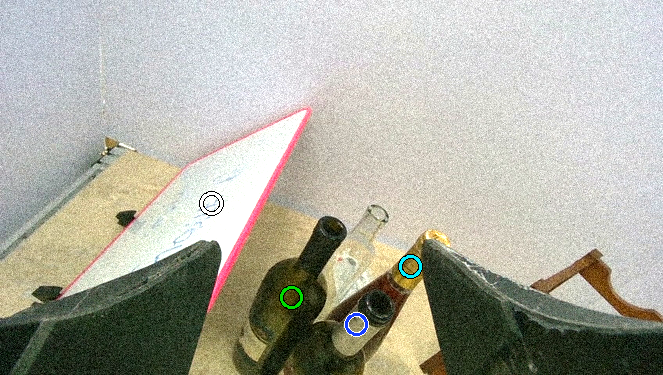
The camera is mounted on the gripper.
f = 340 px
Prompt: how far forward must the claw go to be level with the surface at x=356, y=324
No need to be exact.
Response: Around 2 cm.

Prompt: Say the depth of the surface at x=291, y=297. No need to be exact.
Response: Around 35 cm.

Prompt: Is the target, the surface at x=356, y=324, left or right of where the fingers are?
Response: Right.

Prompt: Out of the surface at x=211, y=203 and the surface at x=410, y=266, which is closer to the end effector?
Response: The surface at x=410, y=266.

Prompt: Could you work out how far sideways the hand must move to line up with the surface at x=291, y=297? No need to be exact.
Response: 4 cm to the left.

